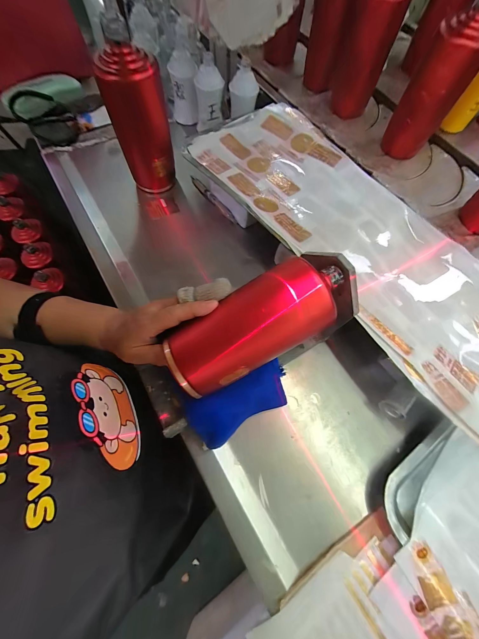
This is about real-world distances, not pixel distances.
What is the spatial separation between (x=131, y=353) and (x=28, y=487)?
0.426 feet

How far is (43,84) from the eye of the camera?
0.458 m

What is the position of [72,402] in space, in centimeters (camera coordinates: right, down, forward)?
(-15.2, 7.5, 21.9)

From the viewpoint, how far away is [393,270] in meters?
0.346

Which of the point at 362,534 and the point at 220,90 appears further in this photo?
the point at 220,90

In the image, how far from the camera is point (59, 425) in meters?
0.195

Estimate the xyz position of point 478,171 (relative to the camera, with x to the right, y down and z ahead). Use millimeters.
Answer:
(459, -284, 464)

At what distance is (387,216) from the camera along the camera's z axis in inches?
14.57

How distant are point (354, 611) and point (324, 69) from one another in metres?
0.880

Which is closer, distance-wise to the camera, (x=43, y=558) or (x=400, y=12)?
(x=43, y=558)

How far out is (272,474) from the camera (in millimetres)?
287

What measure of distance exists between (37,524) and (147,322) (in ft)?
0.531

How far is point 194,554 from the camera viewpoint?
795 mm

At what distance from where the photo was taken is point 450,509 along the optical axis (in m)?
0.276

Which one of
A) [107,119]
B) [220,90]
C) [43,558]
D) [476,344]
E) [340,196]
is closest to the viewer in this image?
[43,558]

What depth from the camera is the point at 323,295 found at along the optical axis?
226 millimetres

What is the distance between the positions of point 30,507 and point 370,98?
0.779 metres

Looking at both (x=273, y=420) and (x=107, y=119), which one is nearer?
(x=273, y=420)

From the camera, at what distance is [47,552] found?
15.2cm

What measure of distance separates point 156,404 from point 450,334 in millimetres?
386

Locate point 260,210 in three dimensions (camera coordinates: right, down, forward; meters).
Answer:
(0.031, -0.163, 0.362)

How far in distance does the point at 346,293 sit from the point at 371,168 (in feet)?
1.160

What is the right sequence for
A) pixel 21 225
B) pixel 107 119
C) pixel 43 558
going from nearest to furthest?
pixel 43 558
pixel 107 119
pixel 21 225
